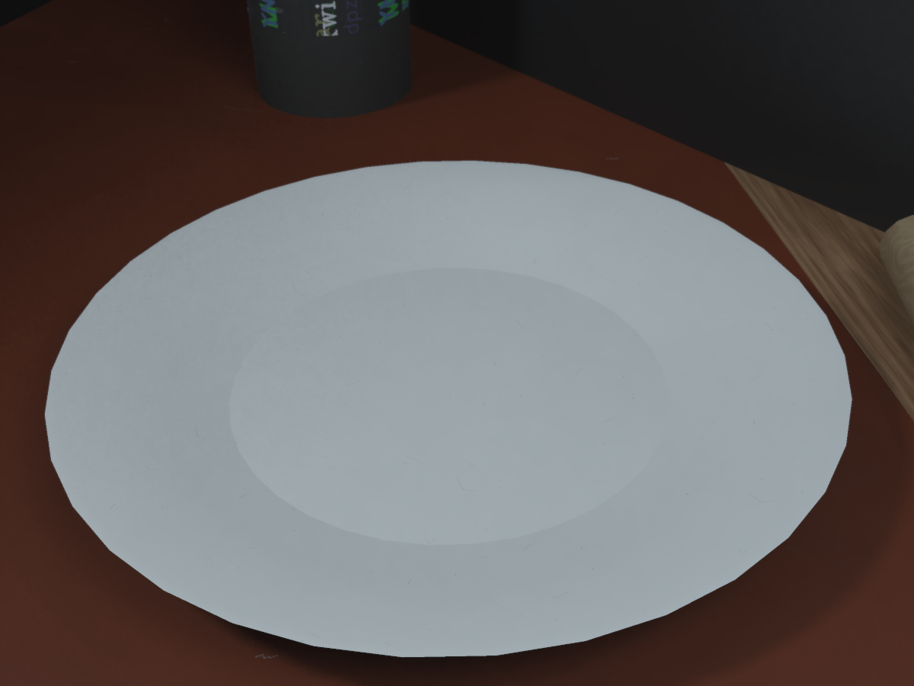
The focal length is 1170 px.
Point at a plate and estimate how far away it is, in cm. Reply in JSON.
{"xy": [448, 408], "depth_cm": 36.7}
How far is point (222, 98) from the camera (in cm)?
56.5
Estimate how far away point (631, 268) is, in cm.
41.9
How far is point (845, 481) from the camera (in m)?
0.343
